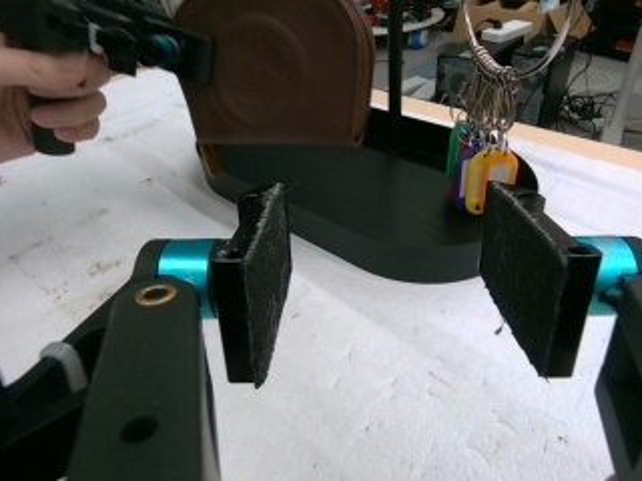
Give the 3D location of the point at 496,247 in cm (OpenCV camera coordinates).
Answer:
(4.2, 0.2, 10.2)

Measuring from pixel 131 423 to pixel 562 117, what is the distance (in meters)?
2.12

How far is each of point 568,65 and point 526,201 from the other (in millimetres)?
1920

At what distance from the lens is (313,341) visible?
0.791 feet

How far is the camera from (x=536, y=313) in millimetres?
82

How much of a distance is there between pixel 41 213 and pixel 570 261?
0.41 meters

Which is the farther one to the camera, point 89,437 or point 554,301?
point 554,301

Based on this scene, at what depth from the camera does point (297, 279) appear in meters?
0.28

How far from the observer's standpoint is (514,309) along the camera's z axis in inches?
3.63

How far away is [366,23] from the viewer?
0.22 m

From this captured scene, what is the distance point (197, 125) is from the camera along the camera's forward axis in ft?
0.87

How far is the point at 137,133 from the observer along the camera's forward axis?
1.595 ft

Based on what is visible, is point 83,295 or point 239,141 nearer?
point 239,141

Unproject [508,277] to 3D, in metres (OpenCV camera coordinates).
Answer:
(0.042, 0.008, 0.095)

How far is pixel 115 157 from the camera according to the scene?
44.4 centimetres

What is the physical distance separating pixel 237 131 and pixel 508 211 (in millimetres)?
195

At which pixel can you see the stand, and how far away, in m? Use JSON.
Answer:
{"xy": [378, 215], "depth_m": 0.323}

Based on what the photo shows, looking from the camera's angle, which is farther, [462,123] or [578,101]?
[578,101]
